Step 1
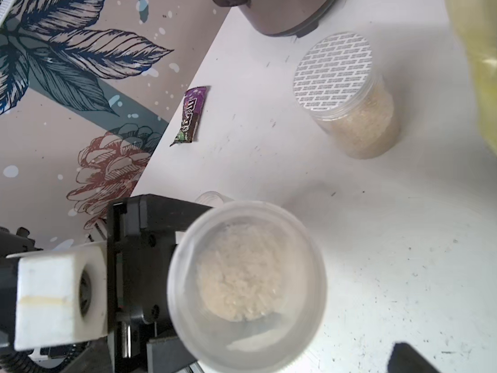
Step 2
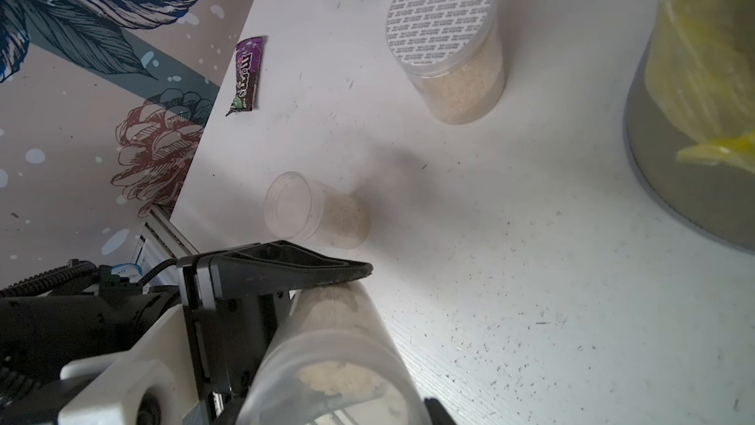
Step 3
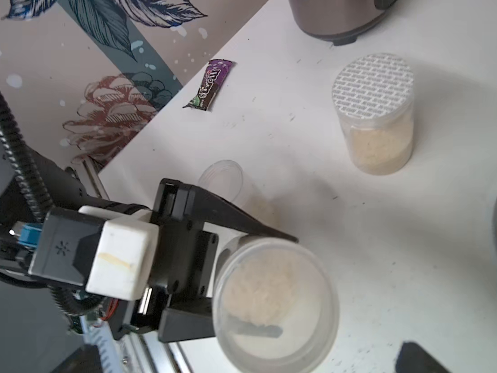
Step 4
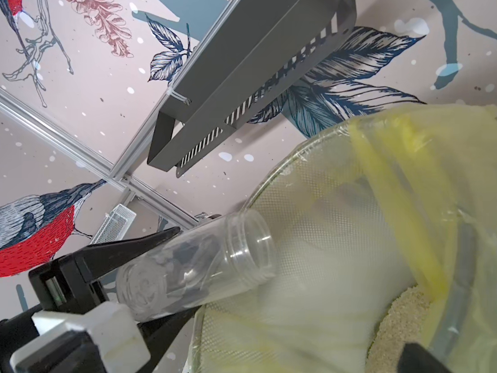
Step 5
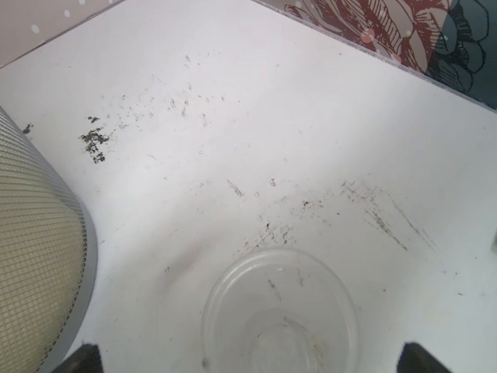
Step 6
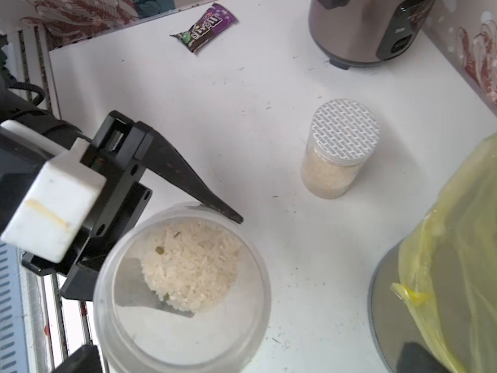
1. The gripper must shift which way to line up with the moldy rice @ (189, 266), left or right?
Left
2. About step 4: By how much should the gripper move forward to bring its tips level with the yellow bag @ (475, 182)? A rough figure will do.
8 centimeters
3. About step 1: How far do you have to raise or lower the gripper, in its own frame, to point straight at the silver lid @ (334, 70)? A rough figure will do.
Up by 5 centimeters
